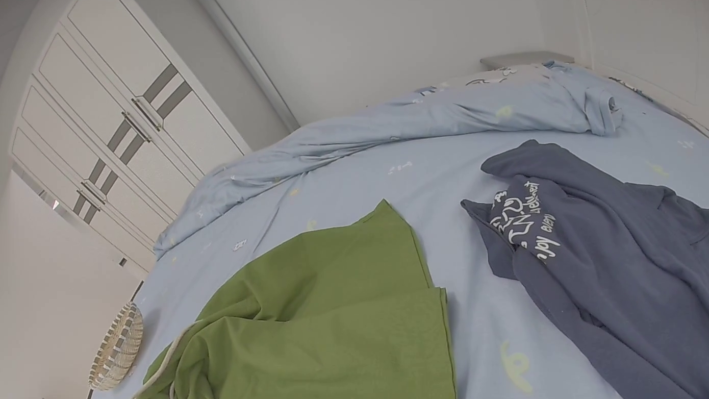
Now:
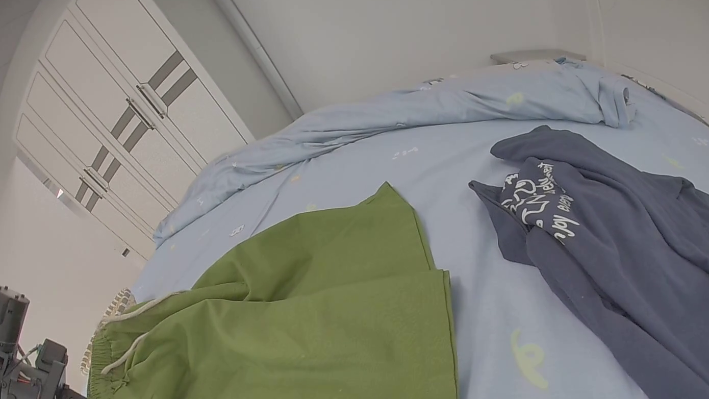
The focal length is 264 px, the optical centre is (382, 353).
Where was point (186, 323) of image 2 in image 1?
[208, 340]
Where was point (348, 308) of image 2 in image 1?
[355, 325]
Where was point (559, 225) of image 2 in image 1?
[542, 246]
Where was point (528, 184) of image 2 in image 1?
[515, 202]
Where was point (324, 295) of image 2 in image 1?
[333, 313]
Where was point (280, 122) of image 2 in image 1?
[275, 133]
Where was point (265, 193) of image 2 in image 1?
[265, 207]
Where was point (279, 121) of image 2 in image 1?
[275, 132]
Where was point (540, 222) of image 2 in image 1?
[524, 243]
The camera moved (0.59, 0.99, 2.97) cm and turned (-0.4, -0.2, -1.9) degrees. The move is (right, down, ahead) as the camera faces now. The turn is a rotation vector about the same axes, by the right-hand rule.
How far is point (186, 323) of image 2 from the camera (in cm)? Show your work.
Same point in image 1: (208, 340)
Lens distortion: too large to triangulate
Estimated depth ≈ 28.2 cm
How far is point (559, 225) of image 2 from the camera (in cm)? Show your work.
Same point in image 1: (542, 246)
Lens distortion: too large to triangulate
Estimated depth ≈ 17.1 cm
